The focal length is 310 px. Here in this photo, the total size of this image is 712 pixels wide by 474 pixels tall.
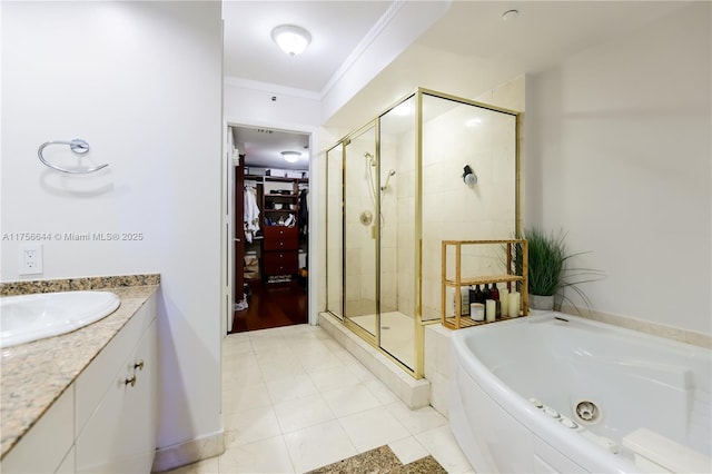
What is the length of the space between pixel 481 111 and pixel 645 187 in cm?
120

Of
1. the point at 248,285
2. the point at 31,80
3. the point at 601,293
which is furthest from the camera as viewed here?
the point at 248,285

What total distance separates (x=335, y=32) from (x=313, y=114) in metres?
1.14

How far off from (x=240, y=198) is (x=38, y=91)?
2634 millimetres

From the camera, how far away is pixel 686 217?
1.54 m

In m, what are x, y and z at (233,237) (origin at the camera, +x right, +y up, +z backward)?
(-1.31, -0.01, -3.29)

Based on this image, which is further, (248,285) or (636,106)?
(248,285)

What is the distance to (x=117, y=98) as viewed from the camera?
133 centimetres

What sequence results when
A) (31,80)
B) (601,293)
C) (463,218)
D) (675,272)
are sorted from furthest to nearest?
(463,218)
(601,293)
(675,272)
(31,80)

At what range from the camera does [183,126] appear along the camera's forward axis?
142cm

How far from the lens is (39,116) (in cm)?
123

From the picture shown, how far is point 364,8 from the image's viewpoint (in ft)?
6.75

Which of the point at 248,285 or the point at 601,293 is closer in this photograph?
the point at 601,293

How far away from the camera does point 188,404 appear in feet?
4.76

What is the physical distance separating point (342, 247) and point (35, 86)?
256 cm

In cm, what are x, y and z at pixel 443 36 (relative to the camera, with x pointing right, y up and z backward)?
(51, 117, -179)

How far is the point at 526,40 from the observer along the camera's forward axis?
6.02 feet

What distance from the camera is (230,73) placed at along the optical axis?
2.95 metres

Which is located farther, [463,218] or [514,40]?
[463,218]

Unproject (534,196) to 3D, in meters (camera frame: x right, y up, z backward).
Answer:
(1.31, 0.30, -2.26)

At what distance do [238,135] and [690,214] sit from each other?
405cm

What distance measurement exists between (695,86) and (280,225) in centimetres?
537

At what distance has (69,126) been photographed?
4.17ft
